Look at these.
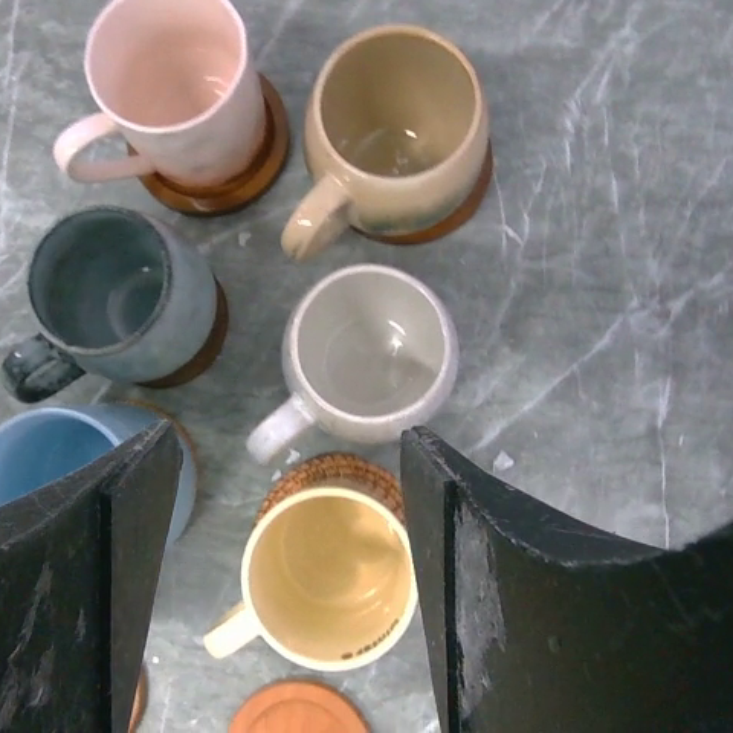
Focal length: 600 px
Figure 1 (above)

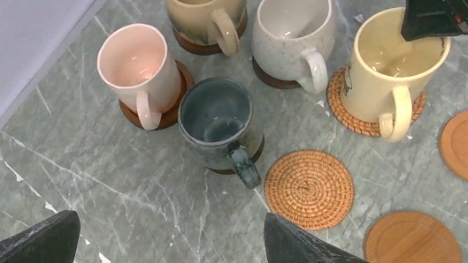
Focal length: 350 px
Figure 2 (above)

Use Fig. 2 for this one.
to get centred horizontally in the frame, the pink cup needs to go right.
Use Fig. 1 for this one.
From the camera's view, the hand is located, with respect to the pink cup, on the right.
